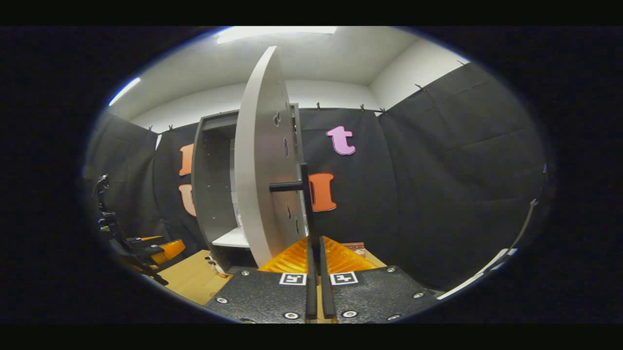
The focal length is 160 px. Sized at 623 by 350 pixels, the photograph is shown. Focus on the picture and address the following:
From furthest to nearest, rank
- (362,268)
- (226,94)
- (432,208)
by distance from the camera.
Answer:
(226,94) → (432,208) → (362,268)

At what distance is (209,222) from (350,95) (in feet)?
8.41

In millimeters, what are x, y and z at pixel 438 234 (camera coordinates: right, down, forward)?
(824, 413, 692)

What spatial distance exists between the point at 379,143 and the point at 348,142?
277mm

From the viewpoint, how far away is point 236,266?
60.5 centimetres

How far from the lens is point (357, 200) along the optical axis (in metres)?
1.07

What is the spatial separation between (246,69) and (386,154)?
2.10 meters

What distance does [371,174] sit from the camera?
111.5 cm

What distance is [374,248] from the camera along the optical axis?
100.4 cm

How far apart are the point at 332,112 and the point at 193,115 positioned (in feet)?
6.13

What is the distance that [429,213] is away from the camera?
2.607ft

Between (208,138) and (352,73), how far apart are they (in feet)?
7.96

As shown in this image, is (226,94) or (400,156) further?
(226,94)

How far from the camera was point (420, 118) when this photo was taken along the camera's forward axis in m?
0.84

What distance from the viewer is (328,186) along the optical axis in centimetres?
107.4

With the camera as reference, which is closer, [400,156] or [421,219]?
[421,219]

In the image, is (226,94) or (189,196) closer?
(189,196)

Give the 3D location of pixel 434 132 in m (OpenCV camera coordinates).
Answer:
(0.816, -0.352, 0.740)

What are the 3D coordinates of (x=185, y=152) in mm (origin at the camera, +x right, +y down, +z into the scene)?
(-1007, -236, 898)

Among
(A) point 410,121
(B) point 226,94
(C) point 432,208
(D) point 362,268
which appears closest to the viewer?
(D) point 362,268

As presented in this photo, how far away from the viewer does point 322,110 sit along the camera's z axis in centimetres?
123.8

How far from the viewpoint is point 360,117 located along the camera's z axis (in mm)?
1241

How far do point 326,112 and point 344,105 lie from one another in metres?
1.04
